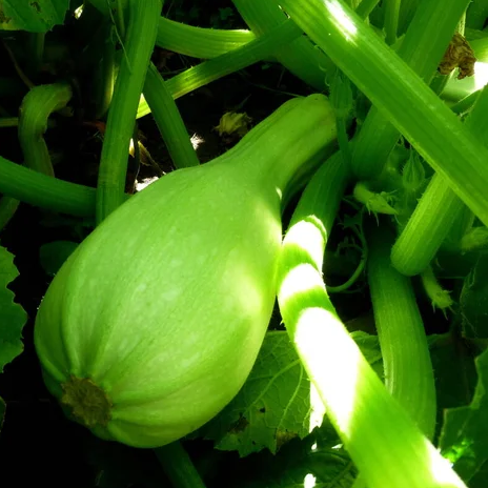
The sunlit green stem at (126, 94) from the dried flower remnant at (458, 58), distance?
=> 178 millimeters
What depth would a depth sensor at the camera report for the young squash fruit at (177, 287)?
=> 528 millimeters
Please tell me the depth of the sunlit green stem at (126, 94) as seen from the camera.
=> 632 millimeters
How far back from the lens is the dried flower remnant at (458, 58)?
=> 574 millimeters
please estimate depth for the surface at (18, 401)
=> 630 millimeters
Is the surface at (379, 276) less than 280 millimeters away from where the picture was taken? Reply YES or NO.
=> NO
